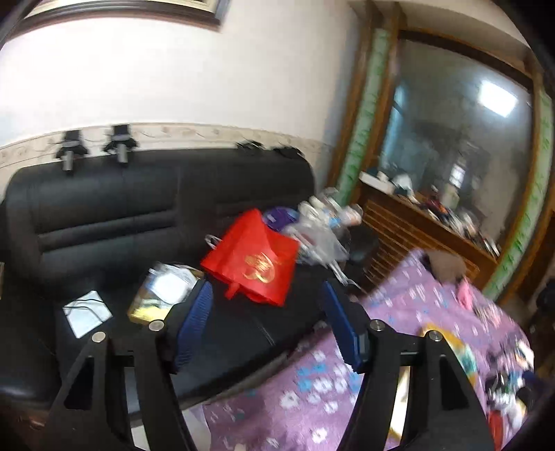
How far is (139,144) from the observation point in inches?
36.37

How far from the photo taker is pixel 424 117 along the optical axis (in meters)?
1.182

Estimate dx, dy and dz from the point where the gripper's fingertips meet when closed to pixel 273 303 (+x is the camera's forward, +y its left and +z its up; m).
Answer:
(0.610, -0.026, -0.237)

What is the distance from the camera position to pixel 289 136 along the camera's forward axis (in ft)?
5.073

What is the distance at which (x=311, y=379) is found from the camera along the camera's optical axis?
9.86 inches

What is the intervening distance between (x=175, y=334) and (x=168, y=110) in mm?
1205

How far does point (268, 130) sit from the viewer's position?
4.614 feet

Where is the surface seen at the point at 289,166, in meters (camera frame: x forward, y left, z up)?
(1.368, -0.152, 0.405)

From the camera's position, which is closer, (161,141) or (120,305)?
(120,305)

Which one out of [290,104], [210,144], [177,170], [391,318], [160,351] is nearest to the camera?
[160,351]

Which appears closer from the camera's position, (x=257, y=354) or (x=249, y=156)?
(x=257, y=354)

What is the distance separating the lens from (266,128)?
139.6cm

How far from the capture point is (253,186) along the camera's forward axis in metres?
1.201

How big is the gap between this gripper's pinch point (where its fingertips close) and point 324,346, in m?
0.269

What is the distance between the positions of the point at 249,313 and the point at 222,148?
940mm

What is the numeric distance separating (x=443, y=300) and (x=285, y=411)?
0.591m

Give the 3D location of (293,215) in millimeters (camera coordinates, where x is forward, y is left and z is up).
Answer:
(1186, -148, 70)

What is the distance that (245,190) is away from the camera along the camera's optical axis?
116.8cm

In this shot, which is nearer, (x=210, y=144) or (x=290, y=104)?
(x=210, y=144)

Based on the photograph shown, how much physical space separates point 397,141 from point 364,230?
82.5 cm

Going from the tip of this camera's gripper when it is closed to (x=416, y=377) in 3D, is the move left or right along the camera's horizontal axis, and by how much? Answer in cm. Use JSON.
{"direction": "right", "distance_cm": 6.0}

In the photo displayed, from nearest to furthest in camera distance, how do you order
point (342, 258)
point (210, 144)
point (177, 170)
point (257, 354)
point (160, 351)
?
point (160, 351) < point (257, 354) < point (177, 170) < point (342, 258) < point (210, 144)

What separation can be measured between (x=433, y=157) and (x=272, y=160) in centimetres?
122.5

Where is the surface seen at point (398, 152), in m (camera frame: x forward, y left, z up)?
(1.413, -1.064, 0.610)

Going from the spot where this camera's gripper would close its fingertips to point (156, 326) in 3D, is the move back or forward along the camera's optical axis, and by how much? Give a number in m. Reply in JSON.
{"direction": "back", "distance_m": 0.057}

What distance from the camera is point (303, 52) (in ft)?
3.968

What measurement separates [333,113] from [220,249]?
165.4cm
